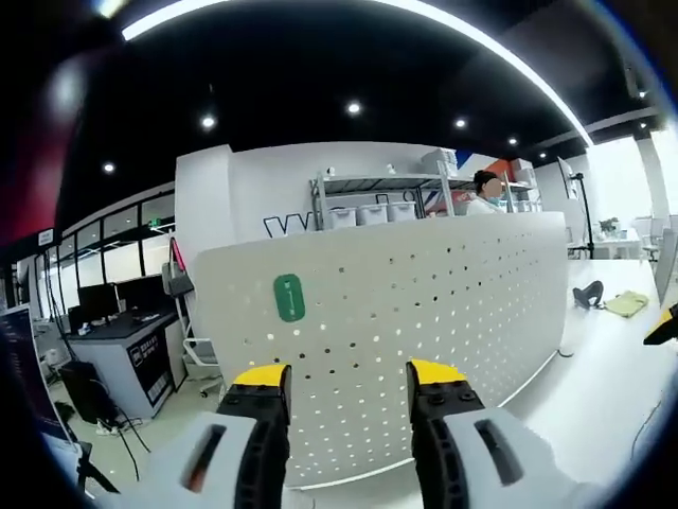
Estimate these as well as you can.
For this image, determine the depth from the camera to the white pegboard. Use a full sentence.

The white pegboard has a depth from the camera of 25.0 cm.

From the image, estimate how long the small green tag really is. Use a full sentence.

The maximum extent of the small green tag is roughly 4.5 cm.

